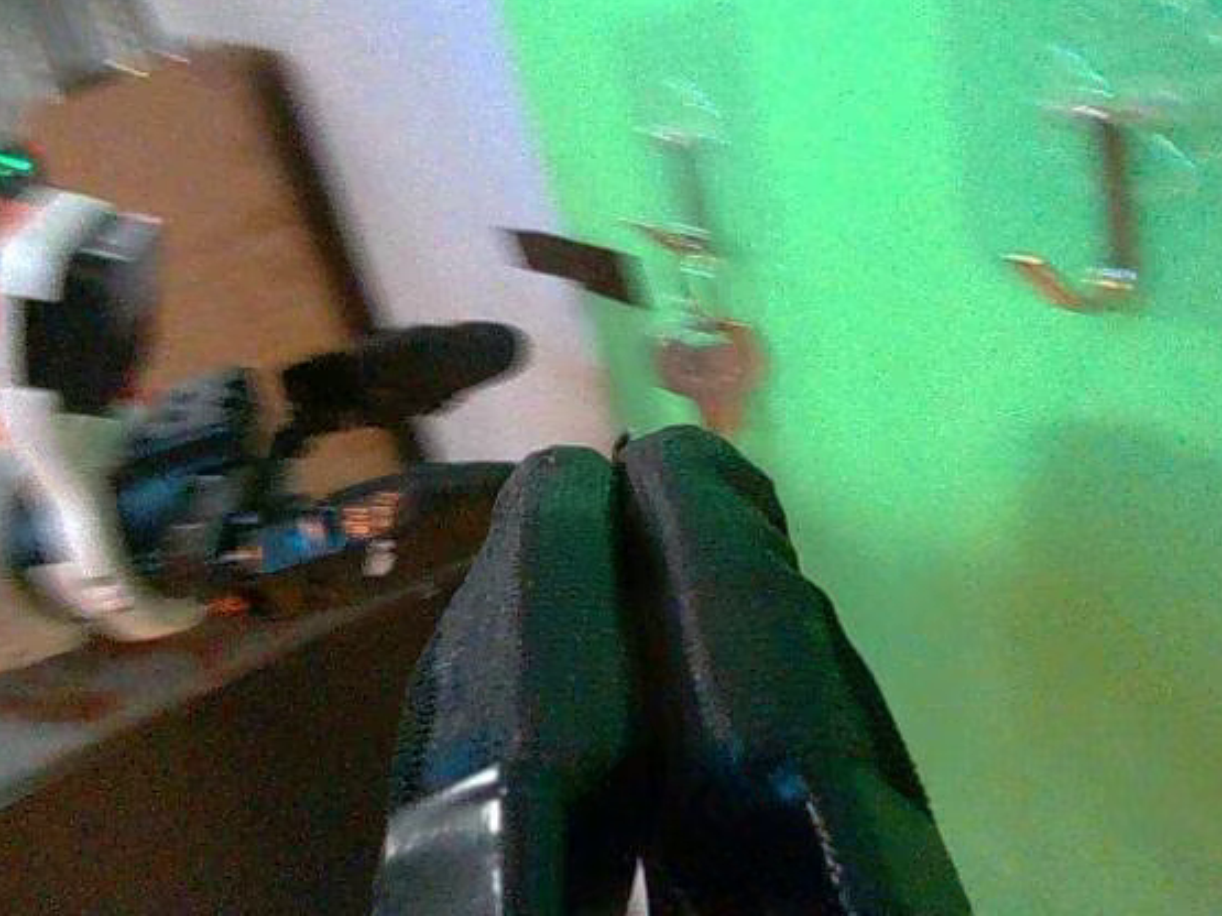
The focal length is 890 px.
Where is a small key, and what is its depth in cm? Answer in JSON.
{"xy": [718, 375], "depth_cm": 20.7}
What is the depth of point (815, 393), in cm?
18.7
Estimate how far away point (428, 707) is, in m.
0.065
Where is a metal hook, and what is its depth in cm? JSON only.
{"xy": [1108, 282], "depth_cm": 11.4}
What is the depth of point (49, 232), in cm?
20.3
